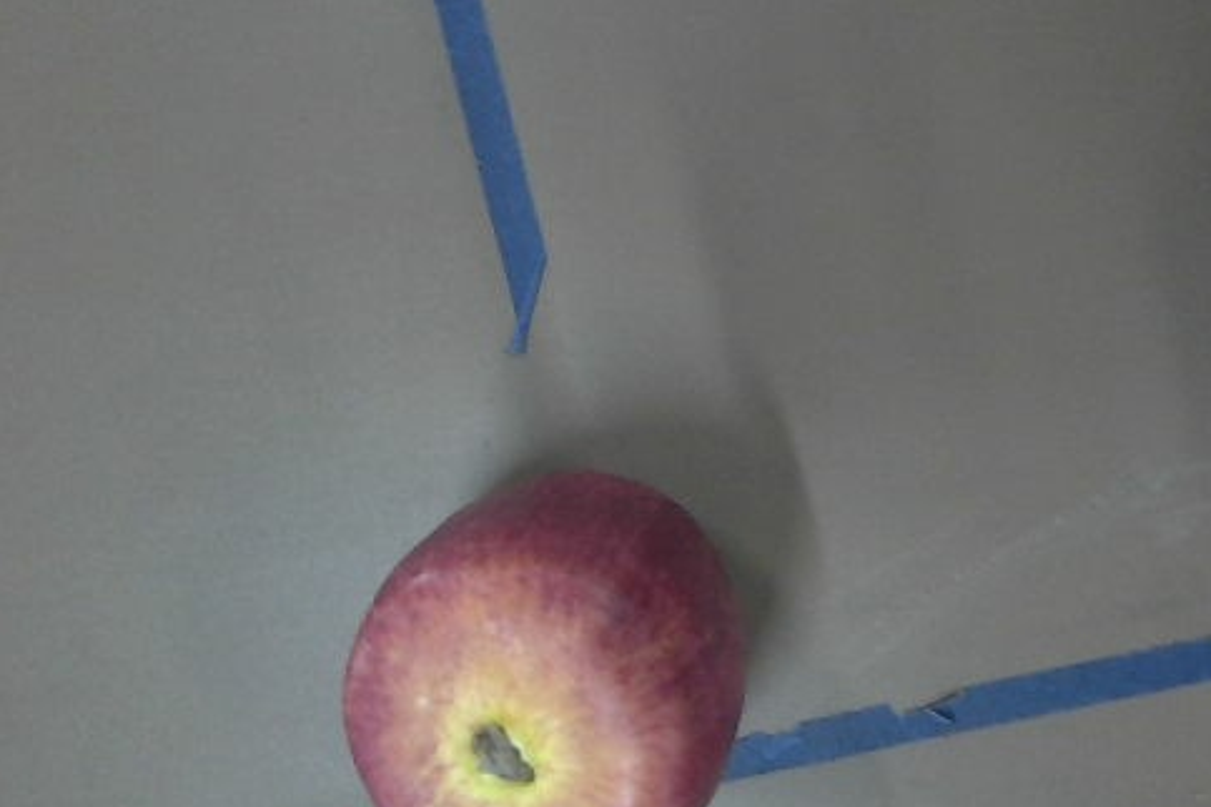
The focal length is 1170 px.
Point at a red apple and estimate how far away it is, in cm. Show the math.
Position in the image: (542, 672)
Edge pixels: (365, 622), (731, 744)
Size in the image = √((731 − 365)² + (744 − 622)²) = 386 px
Real size ≈ 6.7 cm
Depth = focal length × real size / size in the image = 1170 × 6.7 / 386 = 20.3 cm
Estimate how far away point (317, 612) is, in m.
0.26
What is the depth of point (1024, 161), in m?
0.24
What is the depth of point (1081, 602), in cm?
24.9
